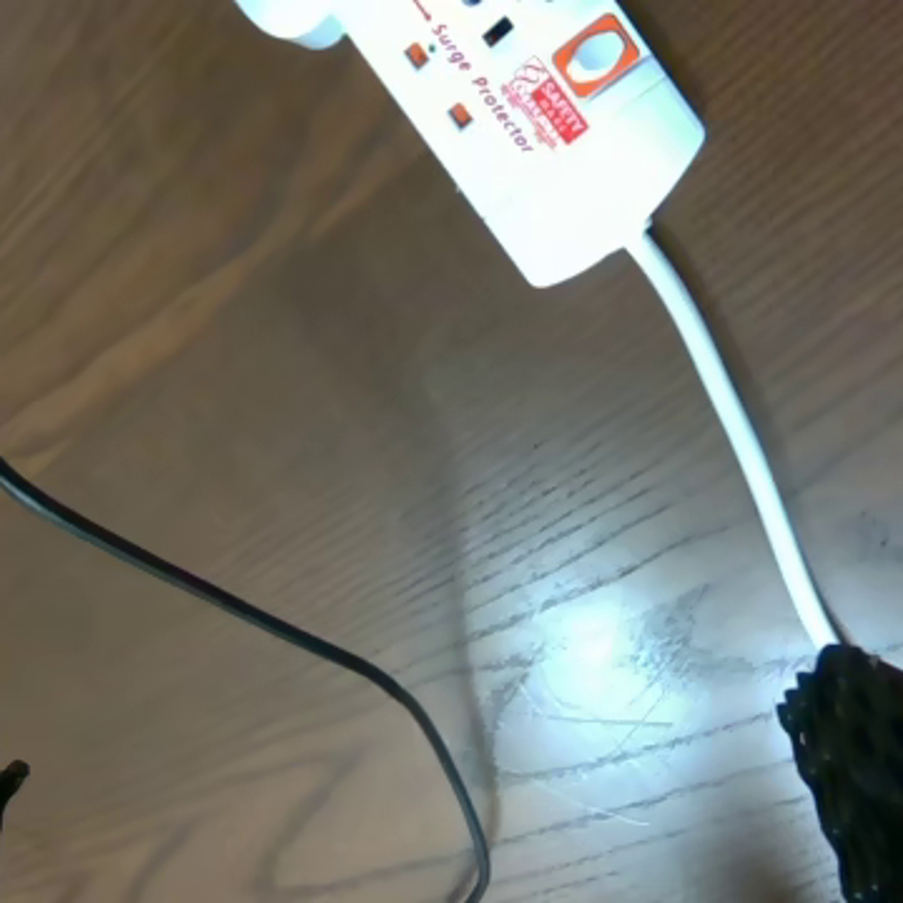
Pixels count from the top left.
If I'm the end effector, what's the offset to the white adapter @ (530, 86) from my fingertips? No need to be exact. 5 centimetres to the right, 7 centimetres up and 19 centimetres forward
